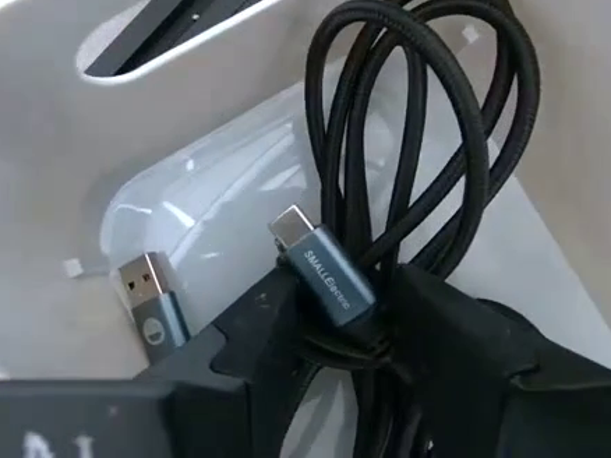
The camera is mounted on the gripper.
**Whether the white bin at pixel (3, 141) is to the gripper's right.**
no

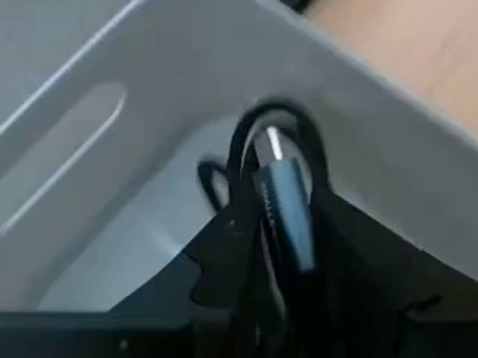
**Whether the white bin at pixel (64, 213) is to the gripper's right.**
no

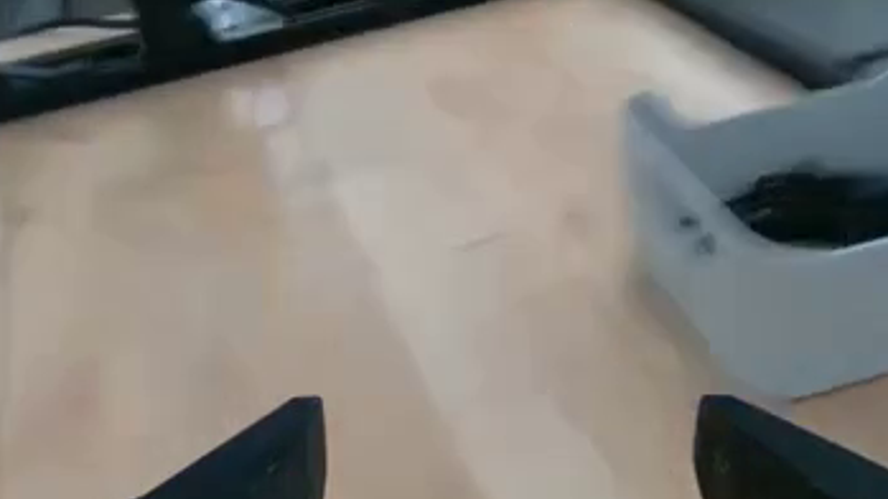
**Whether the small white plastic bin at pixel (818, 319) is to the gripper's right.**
yes

